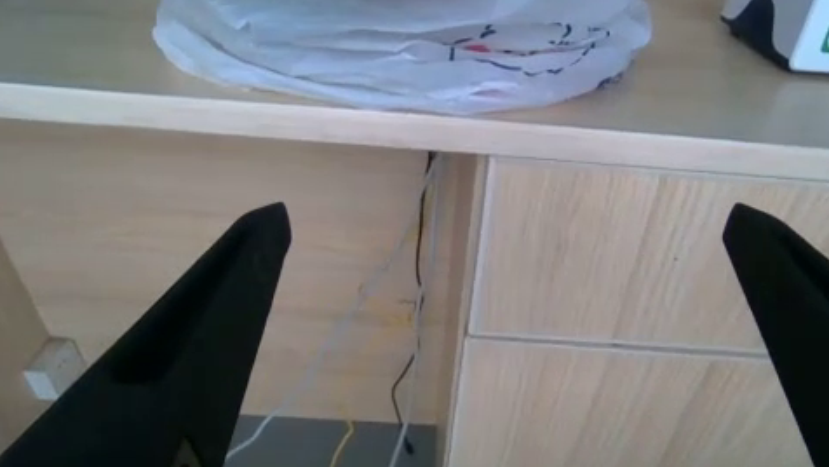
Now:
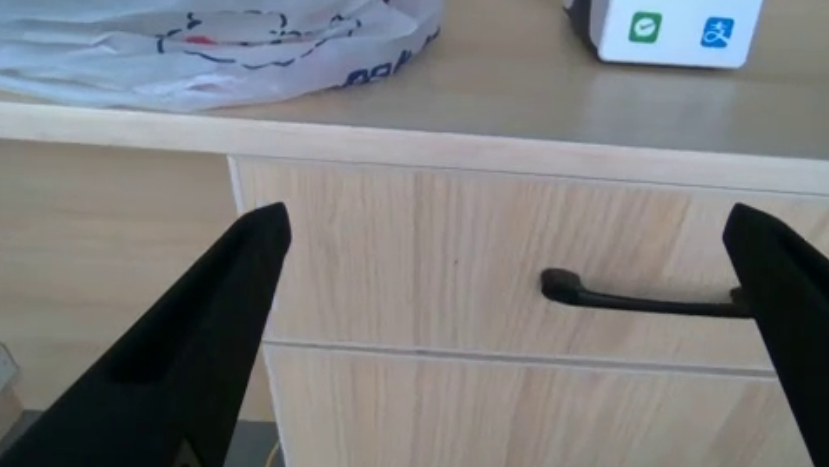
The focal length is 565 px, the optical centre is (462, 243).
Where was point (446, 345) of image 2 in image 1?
[640, 339]
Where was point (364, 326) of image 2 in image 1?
[567, 320]
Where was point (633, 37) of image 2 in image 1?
[825, 48]
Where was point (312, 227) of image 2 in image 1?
[549, 225]
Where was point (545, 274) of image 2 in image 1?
hidden
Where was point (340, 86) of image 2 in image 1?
[590, 92]
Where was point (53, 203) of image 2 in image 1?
[143, 204]
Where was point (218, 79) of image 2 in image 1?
[503, 85]
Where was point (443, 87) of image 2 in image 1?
[674, 95]
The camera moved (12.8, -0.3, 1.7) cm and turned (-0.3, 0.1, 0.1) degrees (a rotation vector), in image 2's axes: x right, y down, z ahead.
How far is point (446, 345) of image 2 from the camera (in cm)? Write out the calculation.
Same point in image 1: (640, 339)
Lens distortion: small
With the camera's turn undone = (640, 339) rotated by (0.3, -0.1, -0.1) degrees = (639, 336)
Shift in x = 639 - 446 = 193 px
Pixels from centre = 639 - 462 = 177 px
Depth = (focal length * move right - pixels from centre * move ahead) / shift = (565 * 12.8 - 177 * 1.7) / 193 = (7232 - 300.9) / 193 = 6931.1 / 193 = 35.9 cm
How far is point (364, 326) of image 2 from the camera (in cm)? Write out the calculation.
Same point in image 1: (567, 320)
Lens distortion: small
With the camera's turn undone = (567, 320) rotated by (0.3, -0.1, -0.1) degrees = (566, 317)
Shift in x = 566 - 364 = 202 px
Pixels from centre = 566 - 462 = 104 px
Depth = (focal length * move right - pixels from centre * move ahead) / shift = (565 * 12.8 - 104 * 1.7) / 202 = (7232 - 176.8) / 202 = 7055.2 / 202 = 34.9 cm
